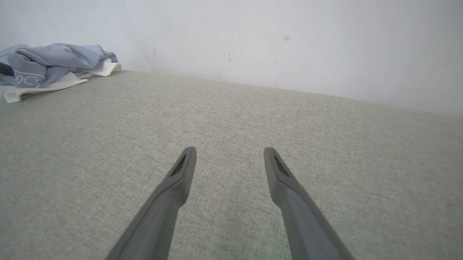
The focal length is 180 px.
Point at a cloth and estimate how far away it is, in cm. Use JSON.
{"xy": [41, 63], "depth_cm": 26.5}
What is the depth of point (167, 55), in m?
0.482
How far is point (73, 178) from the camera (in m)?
0.147
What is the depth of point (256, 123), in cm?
19.8
